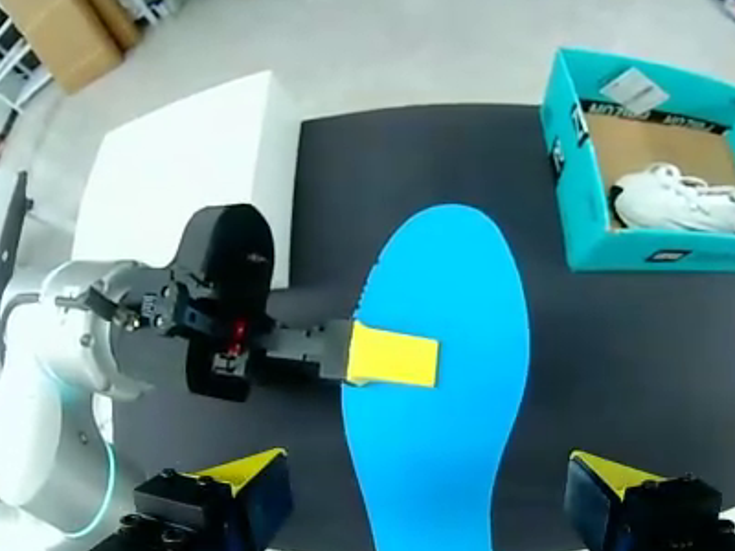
How far away does point (234,491) sit from the point where this was shot?
A: 13.3 cm B: 7.5 cm
B
From where the camera stands, is point (452,223) or point (160,507) closer?
A: point (452,223) B: point (160,507)
B
I'm checking: point (155,307) further than 10 cm from the camera?
A: No B: Yes
B
Checking: how far is point (666,259) from my camera right now?
A: 73.7 cm B: 12.4 cm C: 22.5 cm D: 40.7 cm
D
depth from camera for point (658,423)
A: 40.4 cm B: 24.4 cm
A
Please compute the straight-line distance between point (155,307) and point (618,478).
A: 30.5 cm B: 5.9 cm C: 10.2 cm D: 17.6 cm
D
